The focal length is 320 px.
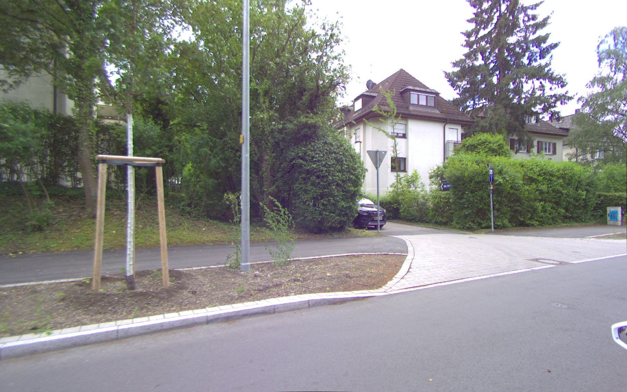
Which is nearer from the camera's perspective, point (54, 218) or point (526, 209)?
point (54, 218)

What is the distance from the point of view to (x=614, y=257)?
8571 mm

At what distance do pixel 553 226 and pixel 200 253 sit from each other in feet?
58.0

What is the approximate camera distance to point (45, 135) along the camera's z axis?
9.46 m

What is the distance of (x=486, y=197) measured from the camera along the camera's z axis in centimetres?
1553

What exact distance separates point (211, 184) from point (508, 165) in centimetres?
1381

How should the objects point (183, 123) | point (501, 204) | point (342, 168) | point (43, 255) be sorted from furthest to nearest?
point (501, 204) → point (183, 123) → point (342, 168) → point (43, 255)

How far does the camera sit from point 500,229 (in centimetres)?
1507

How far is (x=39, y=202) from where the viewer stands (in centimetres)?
890

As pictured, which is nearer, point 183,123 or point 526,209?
point 183,123

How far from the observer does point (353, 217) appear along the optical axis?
47.7 feet

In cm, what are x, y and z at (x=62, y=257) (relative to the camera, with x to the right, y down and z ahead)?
(-520, 116, 660)

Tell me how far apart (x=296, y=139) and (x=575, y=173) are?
18843 mm

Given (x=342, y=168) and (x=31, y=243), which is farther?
(x=342, y=168)

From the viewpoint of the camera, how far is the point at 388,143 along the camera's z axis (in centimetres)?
2628

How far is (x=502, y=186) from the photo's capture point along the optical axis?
1566 cm

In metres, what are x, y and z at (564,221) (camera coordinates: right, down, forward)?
(15.07, 1.37, 19.49)

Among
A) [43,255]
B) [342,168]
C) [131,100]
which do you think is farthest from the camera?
[342,168]

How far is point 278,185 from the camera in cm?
1123

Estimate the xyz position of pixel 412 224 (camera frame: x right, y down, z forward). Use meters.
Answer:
(5.01, 1.29, 16.73)

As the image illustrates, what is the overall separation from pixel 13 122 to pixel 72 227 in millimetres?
2761

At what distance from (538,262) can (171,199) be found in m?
11.0

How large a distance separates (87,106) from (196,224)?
173 inches
